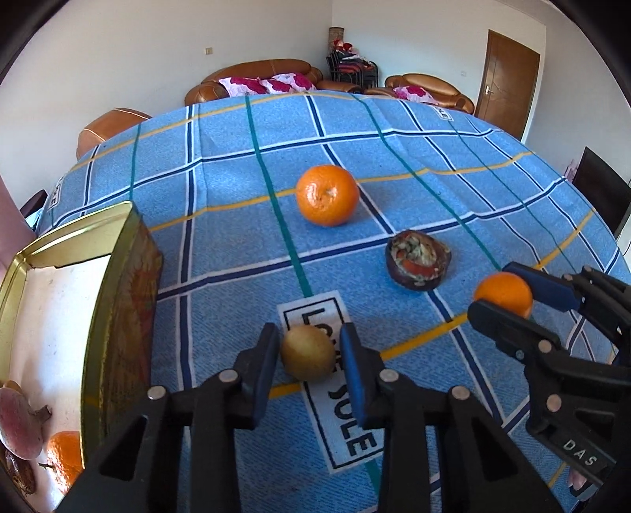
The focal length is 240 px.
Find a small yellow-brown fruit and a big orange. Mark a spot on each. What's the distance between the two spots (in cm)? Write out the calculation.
Small yellow-brown fruit: pixel (308, 357), depth ≈ 9.9 cm
Big orange: pixel (327, 195), depth ≈ 15.8 cm
Difference across the image ≈ 8.9 cm
Depth difference = 15.8 - 9.9 = 5.9 cm
Total distance = sqrt(difference across the image^2 + depth difference^2) = sqrt(8.9^2 + 5.9^2) = 10.7 cm
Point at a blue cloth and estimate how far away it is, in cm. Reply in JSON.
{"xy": [237, 245], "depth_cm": 16.9}
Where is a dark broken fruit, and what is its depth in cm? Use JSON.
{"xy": [418, 261], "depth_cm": 13.1}
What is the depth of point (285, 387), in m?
0.108
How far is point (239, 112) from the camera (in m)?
0.241
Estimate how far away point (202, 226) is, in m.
0.182
